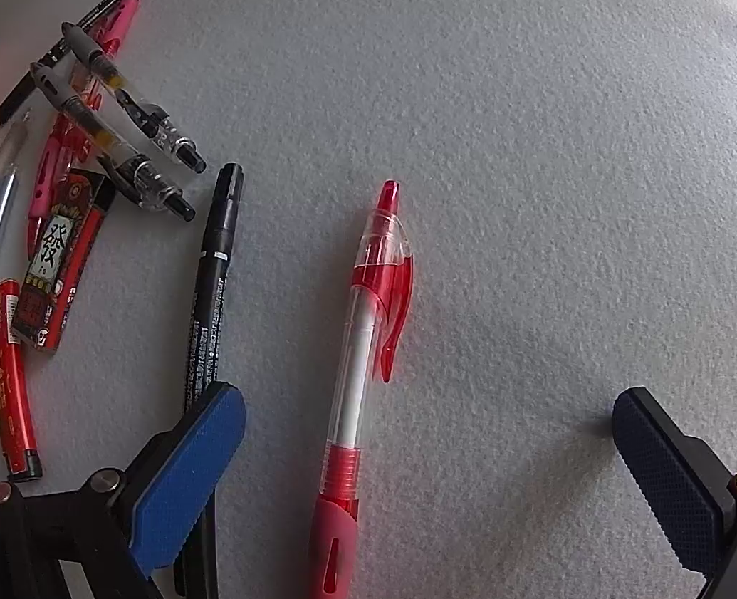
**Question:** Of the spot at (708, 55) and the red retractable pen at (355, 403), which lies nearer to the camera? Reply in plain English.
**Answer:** The spot at (708, 55) and the red retractable pen at (355, 403) differ in depth, and the closer of them is the red retractable pen at (355, 403).

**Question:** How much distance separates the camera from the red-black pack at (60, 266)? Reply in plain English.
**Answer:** The distance between the lens and the red-black pack at (60, 266) is 12.6 cm.

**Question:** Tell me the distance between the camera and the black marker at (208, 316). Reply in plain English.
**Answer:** The range from the camera to the black marker at (208, 316) is 11.8 cm.

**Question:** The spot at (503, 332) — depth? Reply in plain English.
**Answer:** The depth of the spot at (503, 332) is 11.4 cm.

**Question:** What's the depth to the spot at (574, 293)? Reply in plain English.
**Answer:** Measured from the camera, the spot at (574, 293) is 11.4 cm away.

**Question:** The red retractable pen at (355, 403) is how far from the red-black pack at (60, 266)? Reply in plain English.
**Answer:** The direct distance between the red-black pack at (60, 266) and the red retractable pen at (355, 403) works out to 11.2 cm.

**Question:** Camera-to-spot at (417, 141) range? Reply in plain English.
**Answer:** The camera is separated from the spot at (417, 141) by 13.2 cm.

